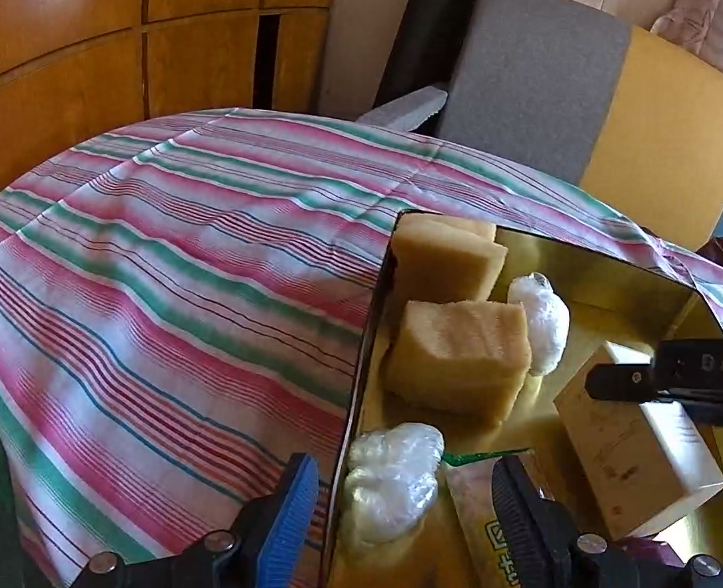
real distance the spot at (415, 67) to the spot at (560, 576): 1132 mm
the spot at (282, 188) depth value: 404 mm
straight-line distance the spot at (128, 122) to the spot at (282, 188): 529 mm
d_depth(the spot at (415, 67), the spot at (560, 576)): 911 mm
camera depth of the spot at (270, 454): 192 mm
